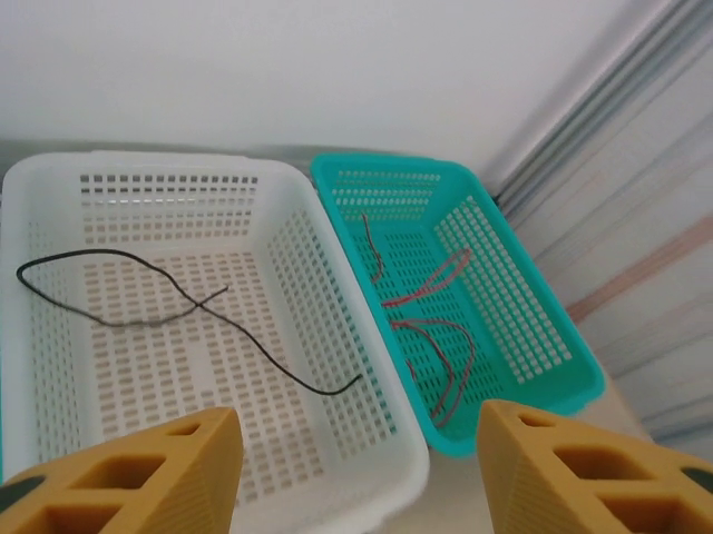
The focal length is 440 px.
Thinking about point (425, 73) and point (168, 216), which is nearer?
point (168, 216)

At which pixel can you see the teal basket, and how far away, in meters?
(390, 166), 0.555 meters

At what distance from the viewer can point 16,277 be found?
291mm

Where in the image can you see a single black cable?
[198,304]

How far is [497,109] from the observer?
70.5 cm

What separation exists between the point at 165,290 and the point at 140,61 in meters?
0.232

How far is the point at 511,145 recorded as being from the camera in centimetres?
80.9

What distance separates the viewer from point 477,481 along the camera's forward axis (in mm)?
462

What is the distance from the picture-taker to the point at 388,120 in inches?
24.87

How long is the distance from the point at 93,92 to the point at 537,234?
0.723 meters

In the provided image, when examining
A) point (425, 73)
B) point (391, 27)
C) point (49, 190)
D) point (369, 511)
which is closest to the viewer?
point (369, 511)

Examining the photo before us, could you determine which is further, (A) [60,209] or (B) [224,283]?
(B) [224,283]

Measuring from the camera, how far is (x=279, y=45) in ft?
1.536

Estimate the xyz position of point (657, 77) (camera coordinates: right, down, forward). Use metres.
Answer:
(0.442, -0.271, 0.621)

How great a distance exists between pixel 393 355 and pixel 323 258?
0.391 ft

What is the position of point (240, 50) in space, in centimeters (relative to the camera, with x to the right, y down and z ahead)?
(-11.9, -22.7, 45.8)

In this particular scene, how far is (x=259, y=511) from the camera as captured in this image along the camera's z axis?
0.359 metres

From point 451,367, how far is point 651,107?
49.0 cm

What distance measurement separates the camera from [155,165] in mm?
397

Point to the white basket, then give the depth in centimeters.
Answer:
[168,161], 40.6 centimeters
